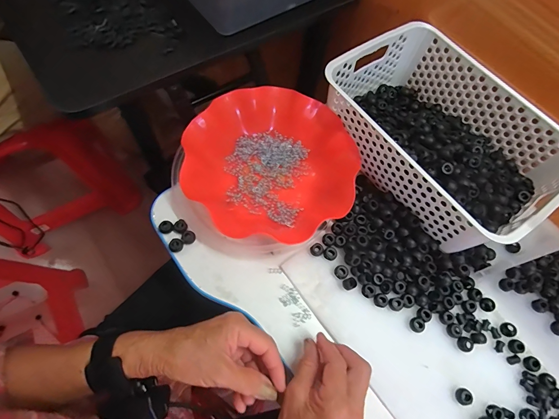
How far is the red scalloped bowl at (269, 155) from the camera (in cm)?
43.6
